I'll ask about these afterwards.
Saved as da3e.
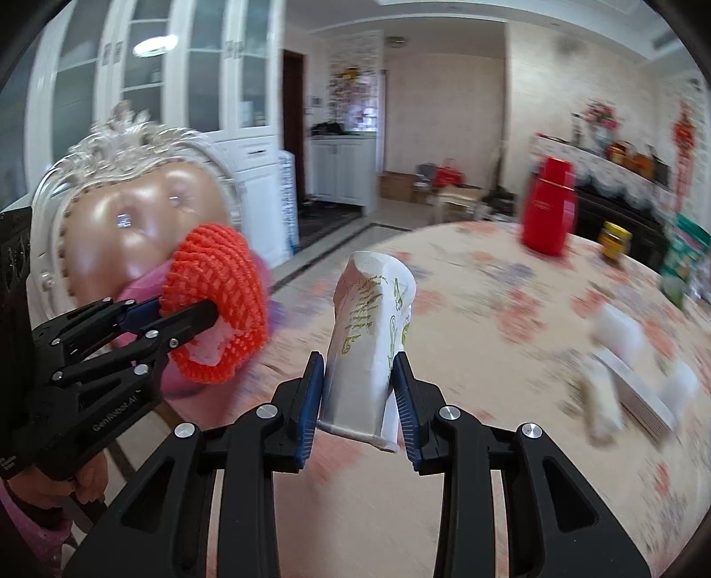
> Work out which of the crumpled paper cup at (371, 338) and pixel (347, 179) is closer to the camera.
The crumpled paper cup at (371, 338).
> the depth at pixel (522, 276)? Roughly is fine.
0.4 m.
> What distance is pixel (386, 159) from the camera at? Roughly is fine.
4.0 m.
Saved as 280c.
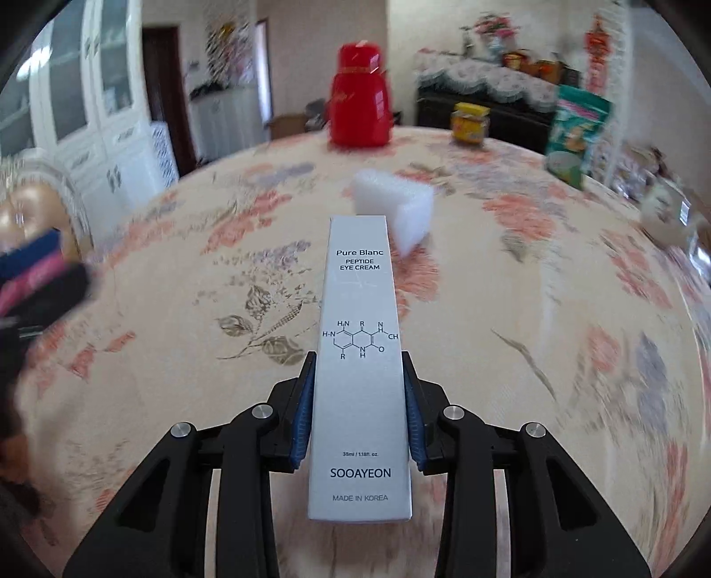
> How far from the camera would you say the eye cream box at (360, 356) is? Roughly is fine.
0.1 m.
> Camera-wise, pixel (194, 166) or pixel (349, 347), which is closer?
Pixel (349, 347).
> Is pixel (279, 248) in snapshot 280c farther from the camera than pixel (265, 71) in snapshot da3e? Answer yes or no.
No.
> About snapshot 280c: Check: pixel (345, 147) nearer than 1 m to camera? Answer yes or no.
Yes.
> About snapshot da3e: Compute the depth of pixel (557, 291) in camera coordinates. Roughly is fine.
0.4 m.
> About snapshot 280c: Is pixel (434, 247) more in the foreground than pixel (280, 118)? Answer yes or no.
Yes.
